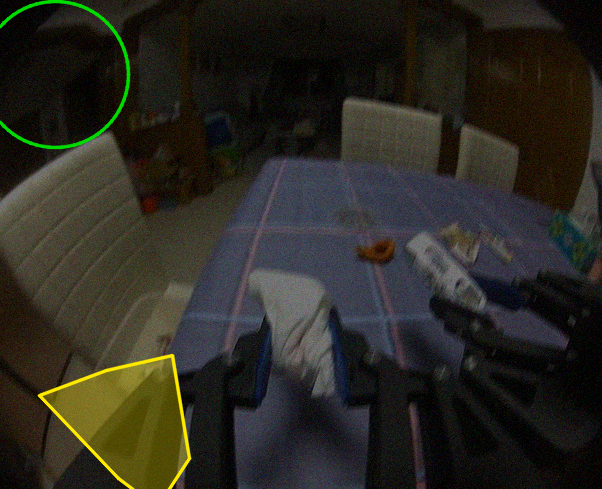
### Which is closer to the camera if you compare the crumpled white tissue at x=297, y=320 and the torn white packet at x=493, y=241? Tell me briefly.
The crumpled white tissue sits closer.

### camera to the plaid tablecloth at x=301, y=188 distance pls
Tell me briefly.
Looks like 46.7 cm.

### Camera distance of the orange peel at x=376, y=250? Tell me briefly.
It's roughly 30.0 cm from the lens.

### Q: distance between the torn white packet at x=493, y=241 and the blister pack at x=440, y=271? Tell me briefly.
That's roughly 31.0 cm.

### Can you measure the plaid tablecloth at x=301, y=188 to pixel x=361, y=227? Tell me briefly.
Roughly 17.4 cm in a straight line.

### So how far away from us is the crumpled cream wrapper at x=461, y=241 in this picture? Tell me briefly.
Around 30.2 cm.

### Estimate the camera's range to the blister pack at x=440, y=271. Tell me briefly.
Close to 13.9 cm.

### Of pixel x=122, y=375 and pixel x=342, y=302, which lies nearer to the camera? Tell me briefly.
Pretty sure it's pixel x=342, y=302.

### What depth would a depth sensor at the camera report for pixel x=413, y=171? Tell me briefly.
62.3 cm or so.

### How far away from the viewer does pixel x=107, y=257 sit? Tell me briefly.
39.8 cm or so.

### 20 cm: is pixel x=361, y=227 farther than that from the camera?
yep

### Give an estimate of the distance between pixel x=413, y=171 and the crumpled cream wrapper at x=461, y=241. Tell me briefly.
They're about 41.1 cm apart.

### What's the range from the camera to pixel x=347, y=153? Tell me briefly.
I'd estimate 74.3 cm.

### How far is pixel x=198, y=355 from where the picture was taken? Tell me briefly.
Pixel x=198, y=355 sits about 18.5 cm away.

